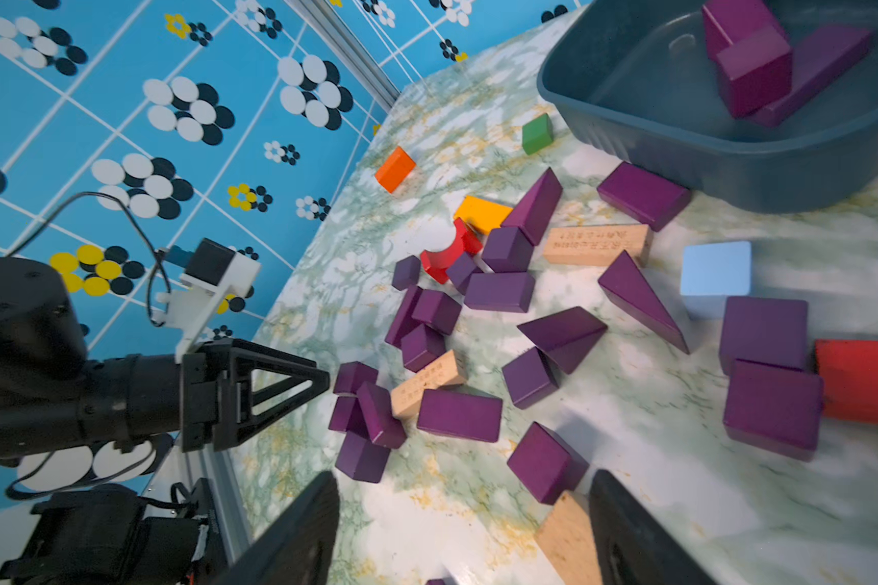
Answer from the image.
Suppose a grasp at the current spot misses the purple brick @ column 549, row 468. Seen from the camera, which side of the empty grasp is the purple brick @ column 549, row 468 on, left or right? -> right
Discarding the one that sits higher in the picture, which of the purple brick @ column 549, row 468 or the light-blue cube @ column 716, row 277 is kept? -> the purple brick
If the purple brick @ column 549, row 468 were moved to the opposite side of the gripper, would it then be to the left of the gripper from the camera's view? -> yes
